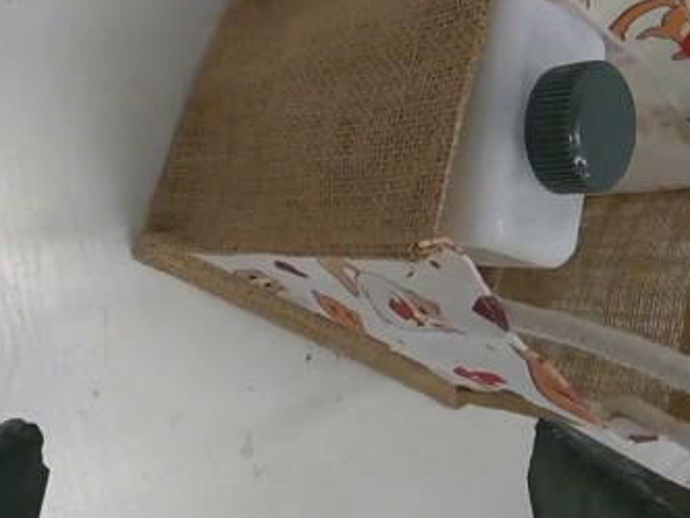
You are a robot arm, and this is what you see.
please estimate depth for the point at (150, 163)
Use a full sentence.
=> Along the camera's viewing axis, the point at (150, 163) is 0.334 metres out.
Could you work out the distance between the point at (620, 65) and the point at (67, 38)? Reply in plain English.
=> Straight-line distance, the point at (620, 65) to the point at (67, 38): 0.223 metres.
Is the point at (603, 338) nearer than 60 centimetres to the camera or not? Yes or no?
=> Yes
